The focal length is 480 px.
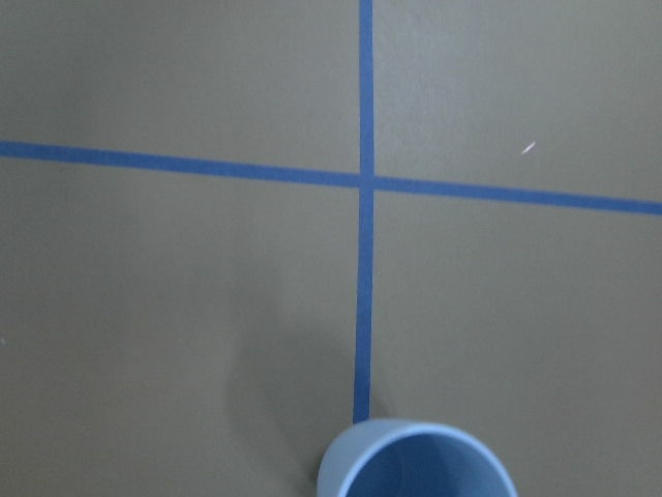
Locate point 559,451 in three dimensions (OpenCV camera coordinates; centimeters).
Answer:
(14.4, 12.7, 30.4)

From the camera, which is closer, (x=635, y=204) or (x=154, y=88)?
(x=154, y=88)

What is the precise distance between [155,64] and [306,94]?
0.331ft

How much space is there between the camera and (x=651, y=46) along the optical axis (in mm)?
386

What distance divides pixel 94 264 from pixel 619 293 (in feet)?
1.129

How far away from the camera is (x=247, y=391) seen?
0.927ft

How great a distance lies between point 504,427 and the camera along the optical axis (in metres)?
0.301

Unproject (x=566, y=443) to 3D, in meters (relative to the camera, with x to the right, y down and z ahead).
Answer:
(0.150, 0.122, 0.306)

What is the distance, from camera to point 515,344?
0.315 m

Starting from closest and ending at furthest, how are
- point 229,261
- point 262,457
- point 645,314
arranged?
point 262,457, point 229,261, point 645,314

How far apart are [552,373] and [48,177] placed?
1.116ft

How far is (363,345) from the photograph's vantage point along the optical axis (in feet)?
0.981

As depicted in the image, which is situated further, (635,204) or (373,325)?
(635,204)

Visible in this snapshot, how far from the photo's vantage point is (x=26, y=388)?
26.4 cm

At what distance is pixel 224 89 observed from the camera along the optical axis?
320 millimetres

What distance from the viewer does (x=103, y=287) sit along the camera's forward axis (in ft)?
0.925

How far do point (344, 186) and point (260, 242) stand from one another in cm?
6.8

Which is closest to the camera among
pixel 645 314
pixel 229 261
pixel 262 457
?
pixel 262 457

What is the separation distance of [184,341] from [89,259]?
74 mm

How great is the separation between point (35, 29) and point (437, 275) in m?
0.305

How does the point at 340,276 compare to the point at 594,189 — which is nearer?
the point at 340,276

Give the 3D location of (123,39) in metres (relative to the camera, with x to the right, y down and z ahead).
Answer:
(-0.137, -0.139, 0.316)

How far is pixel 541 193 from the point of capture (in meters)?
0.342
